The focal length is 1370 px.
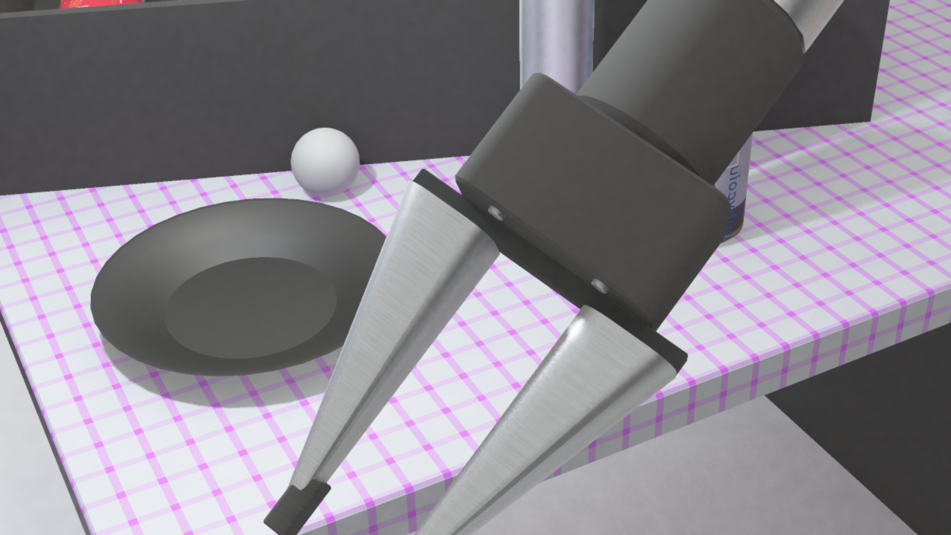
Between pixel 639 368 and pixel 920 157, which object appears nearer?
pixel 639 368

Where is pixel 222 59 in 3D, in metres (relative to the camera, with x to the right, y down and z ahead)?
(-0.155, -0.128, 0.842)

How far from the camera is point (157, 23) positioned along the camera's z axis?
824mm

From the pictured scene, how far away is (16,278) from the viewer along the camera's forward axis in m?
0.798

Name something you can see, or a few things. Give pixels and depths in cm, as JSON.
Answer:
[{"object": "ball", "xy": [325, 162], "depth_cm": 83.7}]

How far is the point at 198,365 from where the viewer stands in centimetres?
70.5

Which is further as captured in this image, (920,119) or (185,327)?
(920,119)

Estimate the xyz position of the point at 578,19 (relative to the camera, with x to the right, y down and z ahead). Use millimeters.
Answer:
(58, -140, 774)

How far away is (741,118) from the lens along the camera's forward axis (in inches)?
14.52

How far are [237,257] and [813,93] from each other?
1.295 feet

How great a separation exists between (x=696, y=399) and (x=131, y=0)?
0.527 m

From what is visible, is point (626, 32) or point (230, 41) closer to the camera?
point (626, 32)

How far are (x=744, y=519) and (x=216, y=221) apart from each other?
1219 millimetres

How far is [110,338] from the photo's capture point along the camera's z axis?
28.05 inches

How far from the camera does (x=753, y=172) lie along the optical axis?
878 mm

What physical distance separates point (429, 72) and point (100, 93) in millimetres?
203

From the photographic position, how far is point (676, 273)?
1.158 feet

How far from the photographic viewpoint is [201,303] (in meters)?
0.767
